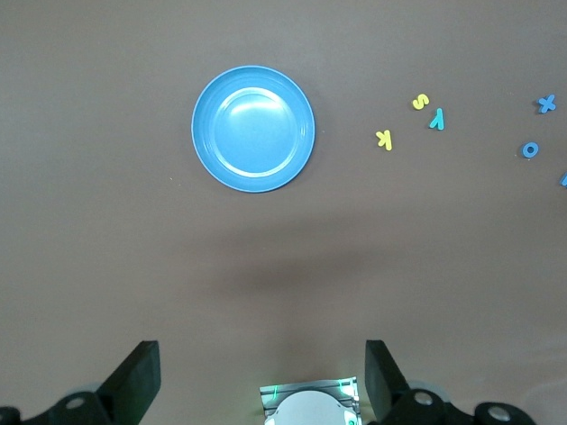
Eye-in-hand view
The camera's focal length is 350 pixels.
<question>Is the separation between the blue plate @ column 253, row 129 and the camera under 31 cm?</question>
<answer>No</answer>
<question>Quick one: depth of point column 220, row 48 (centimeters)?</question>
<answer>55.2 cm</answer>
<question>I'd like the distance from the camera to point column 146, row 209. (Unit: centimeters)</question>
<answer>61.3 cm</answer>
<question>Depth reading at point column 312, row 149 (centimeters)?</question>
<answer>58.4 cm</answer>
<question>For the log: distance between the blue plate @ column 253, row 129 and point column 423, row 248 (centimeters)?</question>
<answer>36.1 cm</answer>
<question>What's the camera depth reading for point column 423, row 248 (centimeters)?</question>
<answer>61.9 cm</answer>
